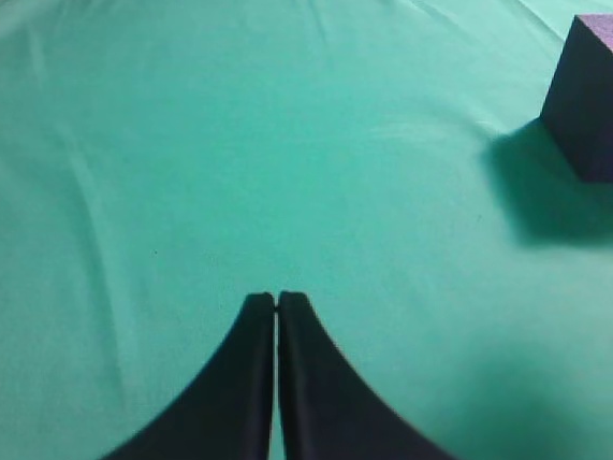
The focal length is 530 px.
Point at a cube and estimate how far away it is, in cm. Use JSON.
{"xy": [583, 98], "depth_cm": 33.2}
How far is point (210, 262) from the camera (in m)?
0.30
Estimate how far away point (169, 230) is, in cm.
32.4
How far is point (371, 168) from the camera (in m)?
0.36
